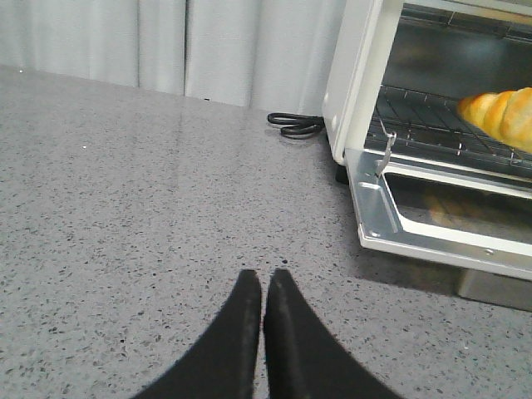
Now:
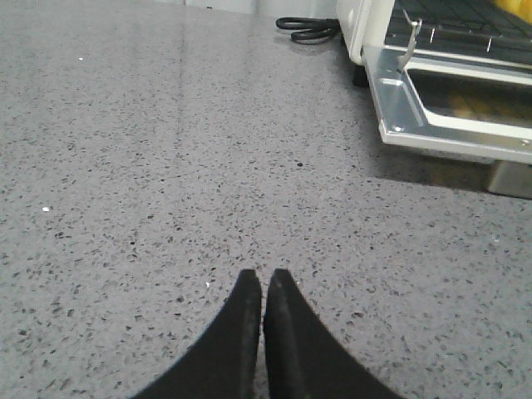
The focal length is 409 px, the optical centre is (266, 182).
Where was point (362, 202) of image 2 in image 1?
[341, 303]
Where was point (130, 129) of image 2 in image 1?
[126, 220]
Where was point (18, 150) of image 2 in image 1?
[20, 239]
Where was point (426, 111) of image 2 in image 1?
[400, 217]
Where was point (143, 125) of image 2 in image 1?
[139, 217]
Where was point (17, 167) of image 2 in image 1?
[18, 257]
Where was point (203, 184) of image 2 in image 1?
[192, 280]
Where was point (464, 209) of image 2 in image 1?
[436, 314]
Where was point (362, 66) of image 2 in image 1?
[344, 167]
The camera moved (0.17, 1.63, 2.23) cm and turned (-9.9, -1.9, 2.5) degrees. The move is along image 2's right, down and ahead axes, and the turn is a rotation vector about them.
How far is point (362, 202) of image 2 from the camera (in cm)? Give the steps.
Same point in image 1: (341, 303)
Lens distortion: small
Corrected for the turn = (341, 303) rotated by (9.9, 1.9, -2.5) degrees = (356, 226)
Shift in y = 226 − 202 = 24 px
Pixels from centre = 226 − 182 = 44 px
Depth = (focal length × move down − pixels from centre × move ahead) ÷ shift = (409 × 1.63 − 44 × 2.23) ÷ 24 = (666.67 − 98.12) ÷ 24 = 568.55 ÷ 24 = 23.7 cm
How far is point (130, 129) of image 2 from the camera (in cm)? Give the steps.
Same point in image 1: (126, 220)
Lens distortion: small
Corrected for the turn = (126, 220) rotated by (9.9, 1.9, -2.5) degrees = (142, 155)
Shift in y = 155 − 129 = 26 px
Pixels from centre = 155 − 182 = -27 px
Depth = (focal length × move down − pixels from centre × move ahead) ÷ shift = (409 × 1.63 − (-27) × 2.23) ÷ 26 = (666.67 − (-60.21)) ÷ 26 = 726.88 ÷ 26 = 28.0 cm
